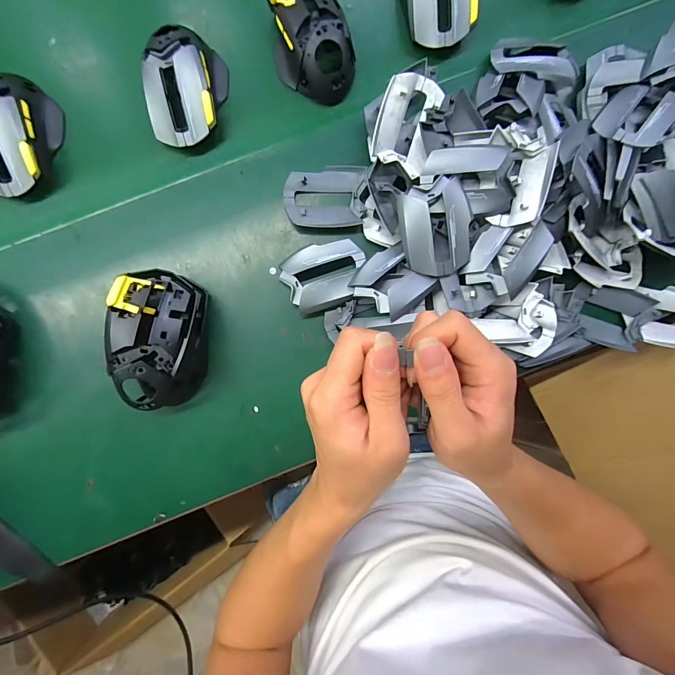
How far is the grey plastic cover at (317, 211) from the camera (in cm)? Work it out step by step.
Edges: (284, 184), (361, 184)
True size ≈ 7.4 cm
Size in pixels = 361 − 284 = 77 px
Focal length ≈ 350 px
Distance = focal length × true size ÷ size in pixels = 350 × 7.4 ÷ 77 = 33.6 cm
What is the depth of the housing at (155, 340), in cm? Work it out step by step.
Edges: (155, 269), (155, 410)
True size ≈ 12.4 cm
Size in pixels = 410 − 269 = 141 px
Distance = focal length × true size ÷ size in pixels = 350 × 12.4 ÷ 141 = 30.8 cm
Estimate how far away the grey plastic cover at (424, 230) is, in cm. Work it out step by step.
Edges: (441, 176), (441, 277)
True size ≈ 8.8 cm
Size in pixels = 277 − 176 = 101 px
Distance = focal length × true size ÷ size in pixels = 350 × 8.8 ÷ 101 = 30.5 cm
